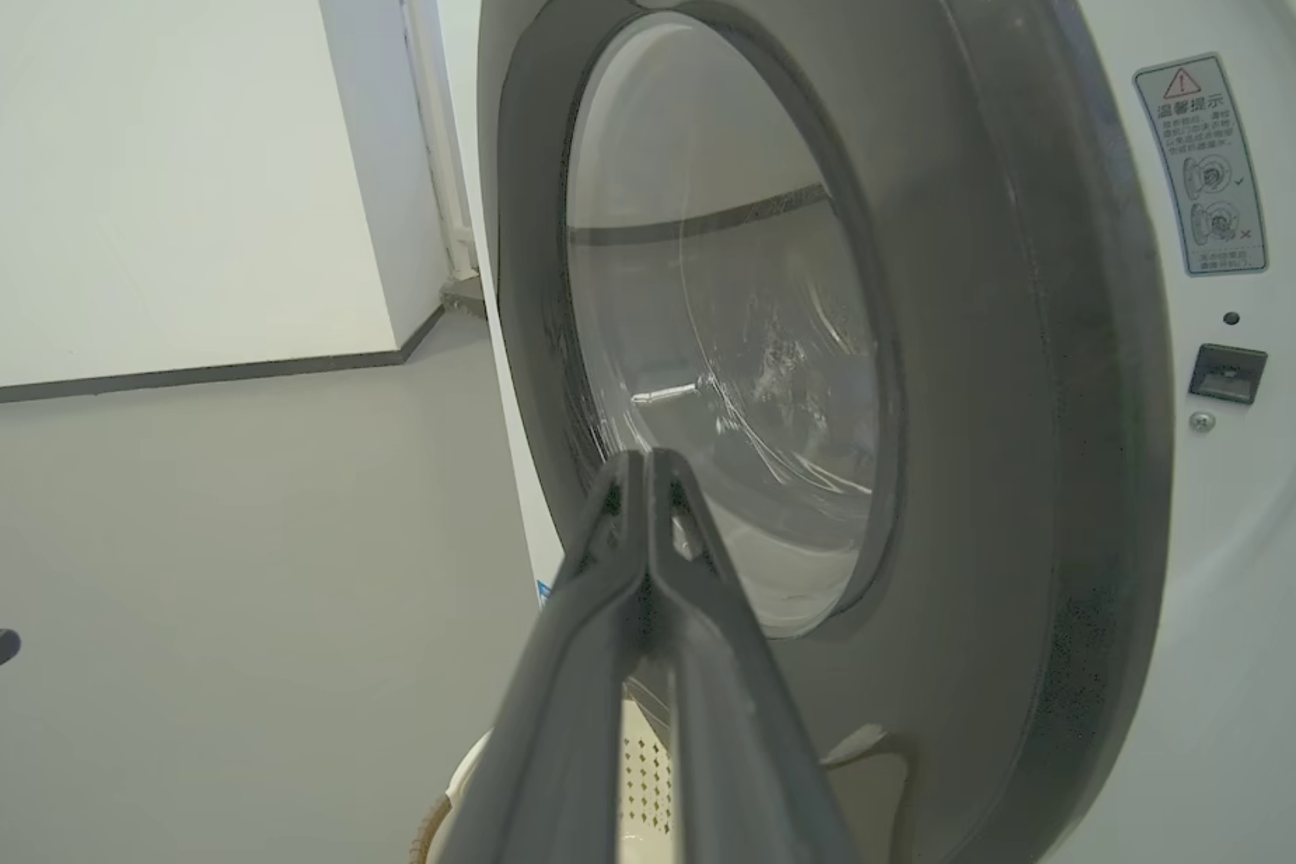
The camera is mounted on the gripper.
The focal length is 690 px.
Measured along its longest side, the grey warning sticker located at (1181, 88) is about 7.6 cm.
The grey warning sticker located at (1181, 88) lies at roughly 22.9 cm from the camera.
